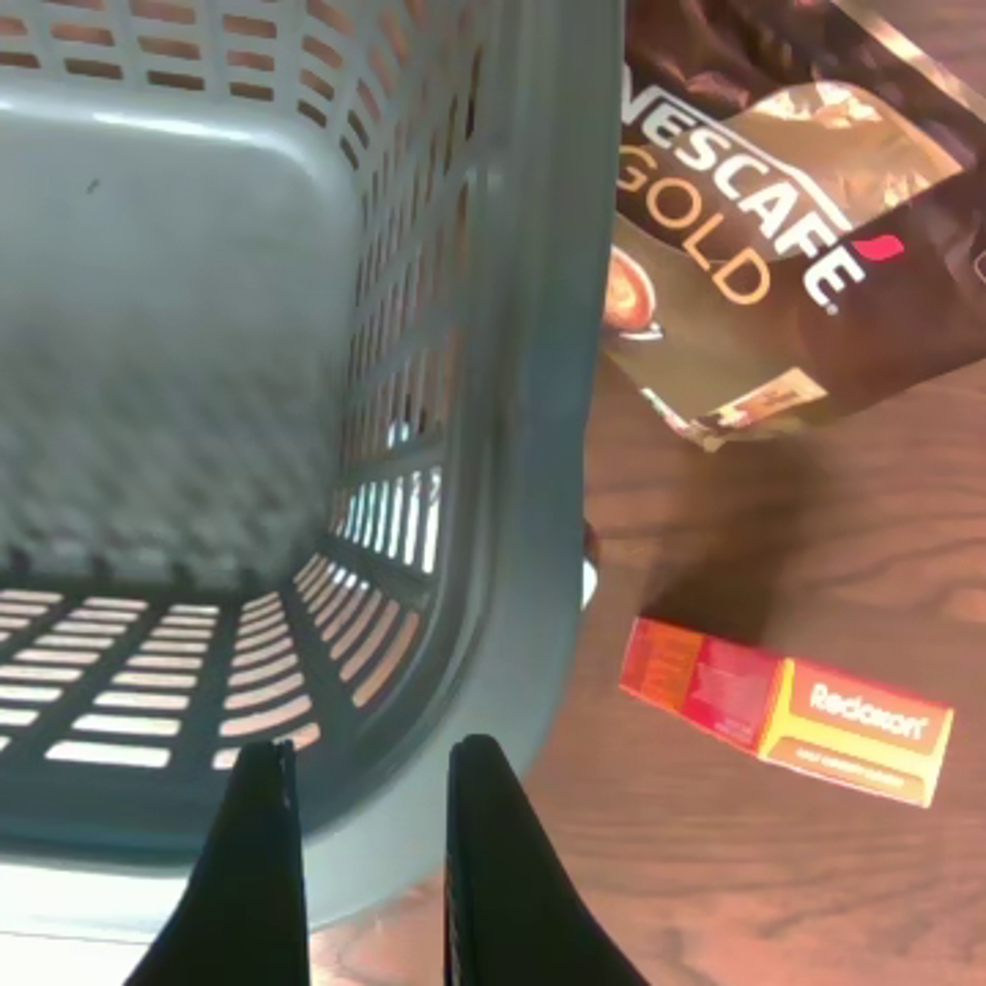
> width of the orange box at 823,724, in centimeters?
Best guess: 3.6 cm.
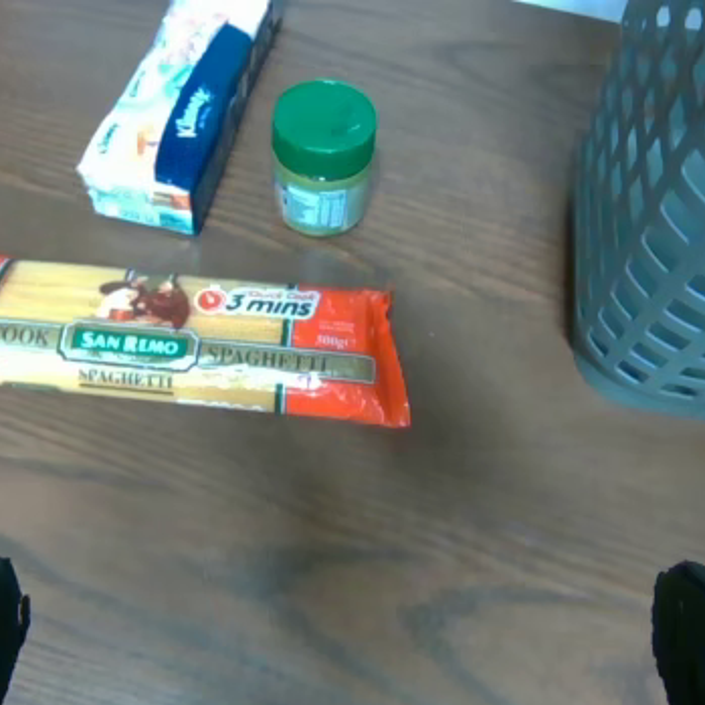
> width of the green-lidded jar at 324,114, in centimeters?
Best guess: 6.1 cm.
